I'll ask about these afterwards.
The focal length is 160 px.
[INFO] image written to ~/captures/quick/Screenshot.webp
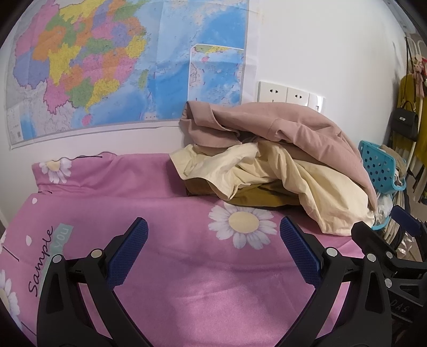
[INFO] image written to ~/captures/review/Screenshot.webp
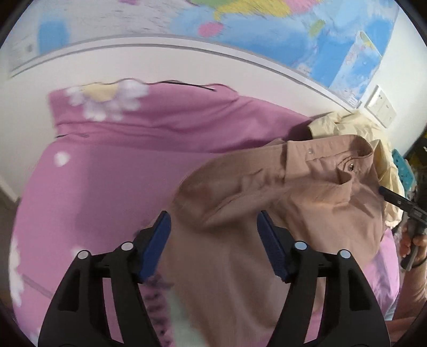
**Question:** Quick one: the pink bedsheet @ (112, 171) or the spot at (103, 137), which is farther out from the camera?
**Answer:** spot at (103, 137)

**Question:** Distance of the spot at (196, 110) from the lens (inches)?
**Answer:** 10.8

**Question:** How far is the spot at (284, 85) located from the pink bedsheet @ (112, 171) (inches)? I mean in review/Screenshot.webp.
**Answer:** 12.9

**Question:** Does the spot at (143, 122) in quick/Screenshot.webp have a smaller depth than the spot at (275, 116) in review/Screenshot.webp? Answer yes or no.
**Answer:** no

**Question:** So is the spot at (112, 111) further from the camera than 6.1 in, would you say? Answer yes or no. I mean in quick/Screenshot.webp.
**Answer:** yes

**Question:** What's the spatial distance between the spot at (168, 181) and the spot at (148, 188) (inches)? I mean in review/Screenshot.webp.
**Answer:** 1.1

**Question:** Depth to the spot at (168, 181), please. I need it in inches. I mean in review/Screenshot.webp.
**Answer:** 8.3

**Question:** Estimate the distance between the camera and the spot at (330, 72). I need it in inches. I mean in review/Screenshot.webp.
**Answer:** 9.3

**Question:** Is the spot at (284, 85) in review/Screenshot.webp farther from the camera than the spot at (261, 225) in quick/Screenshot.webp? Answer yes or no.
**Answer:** no

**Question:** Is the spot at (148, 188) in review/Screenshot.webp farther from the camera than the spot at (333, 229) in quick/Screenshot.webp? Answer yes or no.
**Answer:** no

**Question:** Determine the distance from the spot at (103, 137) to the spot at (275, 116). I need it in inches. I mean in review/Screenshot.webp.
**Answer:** 13.4

